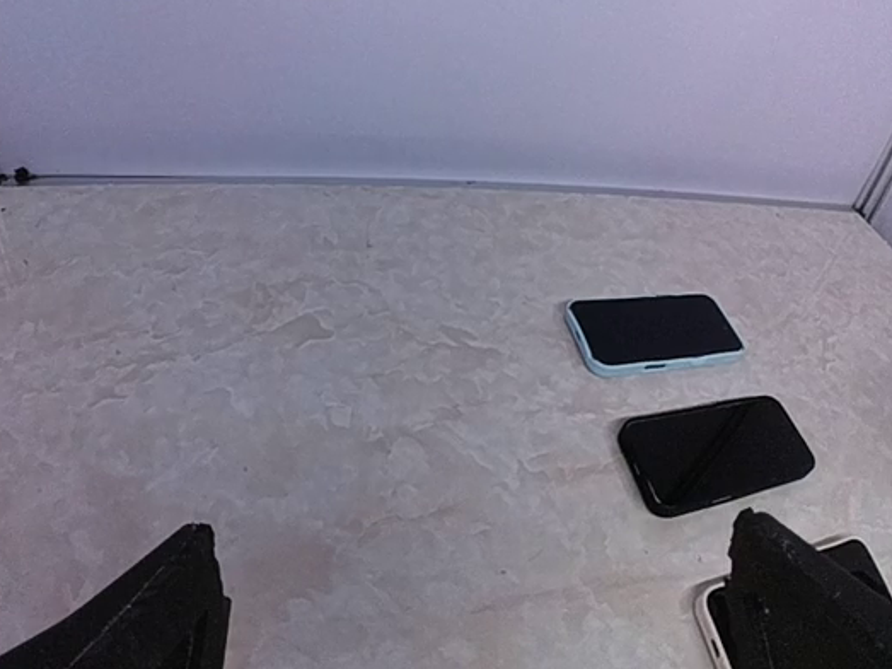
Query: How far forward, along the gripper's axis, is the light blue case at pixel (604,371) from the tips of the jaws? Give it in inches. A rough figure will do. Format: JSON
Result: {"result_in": 11}
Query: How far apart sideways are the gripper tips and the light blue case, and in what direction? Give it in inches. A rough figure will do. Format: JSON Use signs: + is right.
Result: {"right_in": 4}
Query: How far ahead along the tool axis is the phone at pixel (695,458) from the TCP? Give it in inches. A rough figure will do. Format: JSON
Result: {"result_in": 8}
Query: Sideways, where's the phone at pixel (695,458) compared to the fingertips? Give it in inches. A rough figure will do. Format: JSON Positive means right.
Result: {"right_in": 6}
